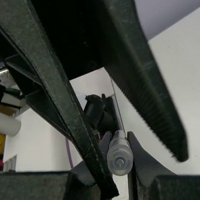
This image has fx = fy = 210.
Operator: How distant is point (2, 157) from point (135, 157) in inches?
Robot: ~103.8 inches
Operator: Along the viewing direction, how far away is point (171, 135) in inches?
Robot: ~2.5 inches
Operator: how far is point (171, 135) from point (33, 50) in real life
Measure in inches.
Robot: ~1.9 inches
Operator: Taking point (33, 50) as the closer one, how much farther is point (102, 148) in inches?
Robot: ~1.8 inches
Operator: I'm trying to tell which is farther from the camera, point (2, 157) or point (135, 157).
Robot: point (2, 157)
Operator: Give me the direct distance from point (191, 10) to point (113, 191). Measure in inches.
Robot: ~31.4 inches
